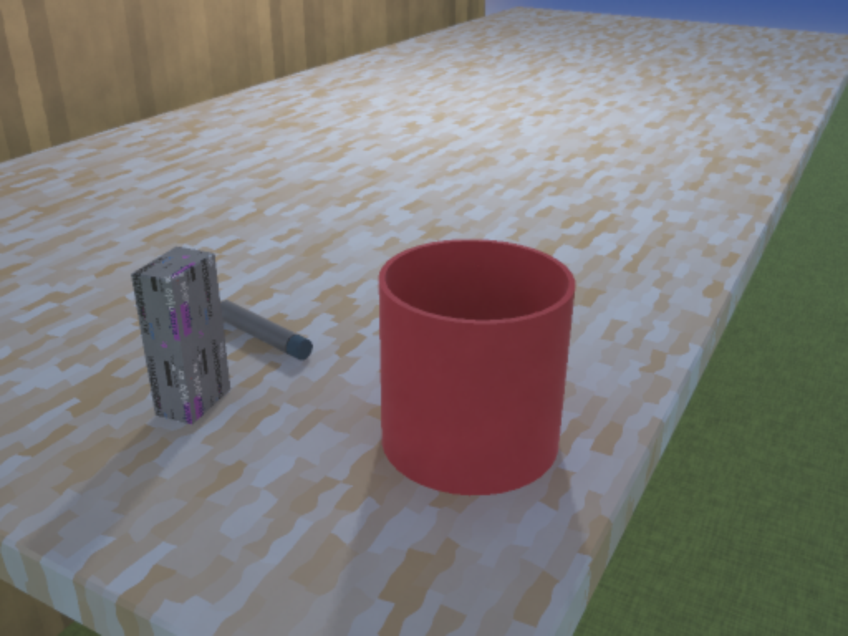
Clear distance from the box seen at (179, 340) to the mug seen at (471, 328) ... 0.09 m
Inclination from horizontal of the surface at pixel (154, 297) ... 90°
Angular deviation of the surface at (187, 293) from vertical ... 0°
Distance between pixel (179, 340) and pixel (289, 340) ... 0.09 m
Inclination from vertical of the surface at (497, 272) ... 0°
